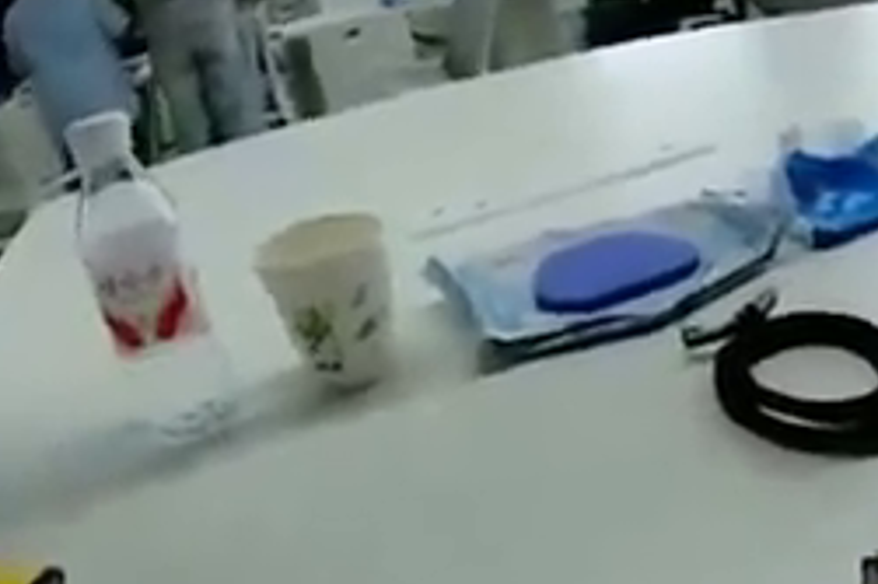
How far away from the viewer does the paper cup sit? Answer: 14.4 in
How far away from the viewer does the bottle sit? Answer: 13.2 in
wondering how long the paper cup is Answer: 3.9 in
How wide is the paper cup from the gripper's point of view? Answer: 2.3 in
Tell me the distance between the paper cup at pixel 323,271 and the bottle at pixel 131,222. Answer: 3.9 in
